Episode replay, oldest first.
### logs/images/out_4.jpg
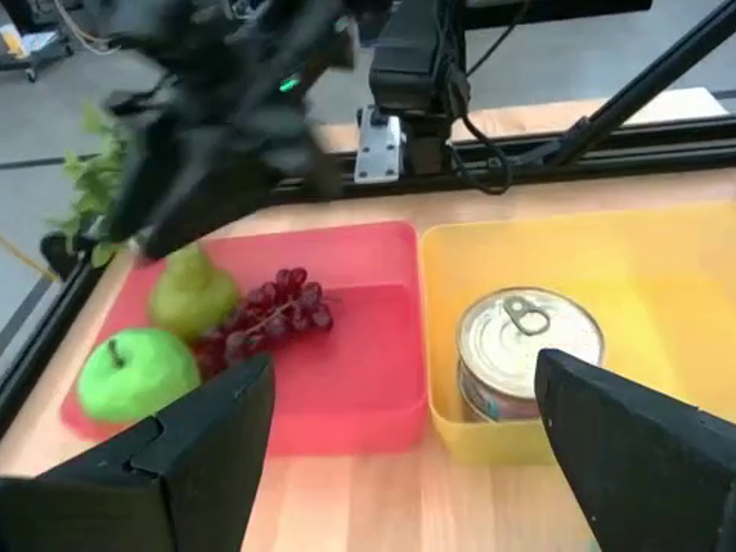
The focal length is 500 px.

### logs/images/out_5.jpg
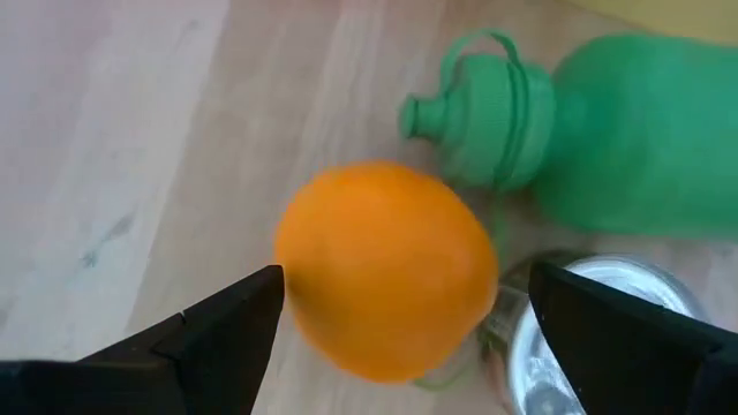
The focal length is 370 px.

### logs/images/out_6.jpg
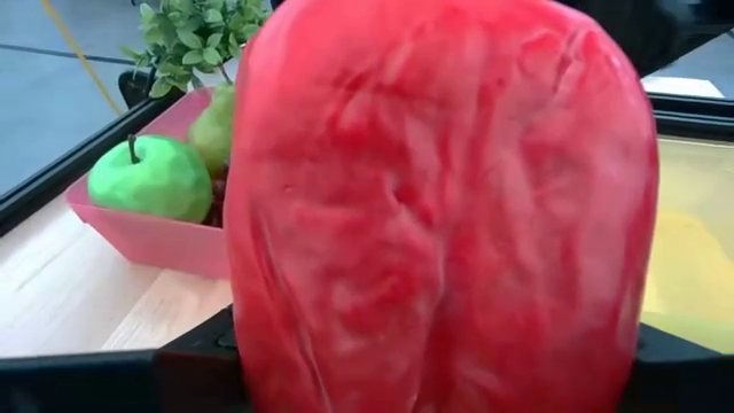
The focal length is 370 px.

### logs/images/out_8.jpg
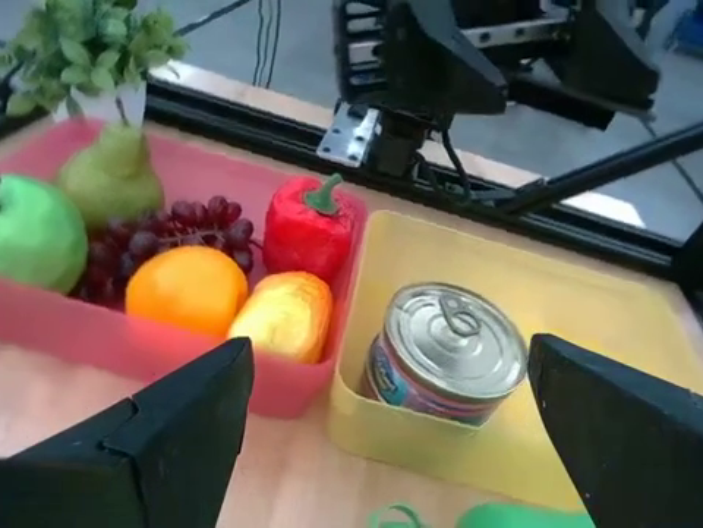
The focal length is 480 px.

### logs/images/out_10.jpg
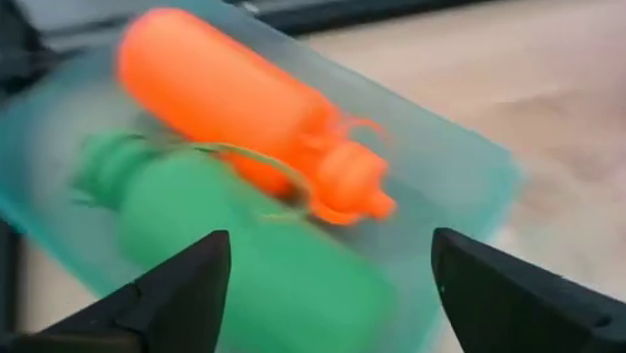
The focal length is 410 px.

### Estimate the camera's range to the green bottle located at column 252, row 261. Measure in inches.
I'd say 7.2 inches.

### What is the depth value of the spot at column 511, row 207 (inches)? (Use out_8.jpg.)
20.7 inches, roughly.

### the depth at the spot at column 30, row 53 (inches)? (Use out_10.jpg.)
The spot at column 30, row 53 sits about 11.8 inches away.

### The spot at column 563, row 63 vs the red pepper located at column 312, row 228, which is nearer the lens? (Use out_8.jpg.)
The spot at column 563, row 63 is closest.

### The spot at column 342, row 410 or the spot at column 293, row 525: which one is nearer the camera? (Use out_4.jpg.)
The closer one is the spot at column 293, row 525.

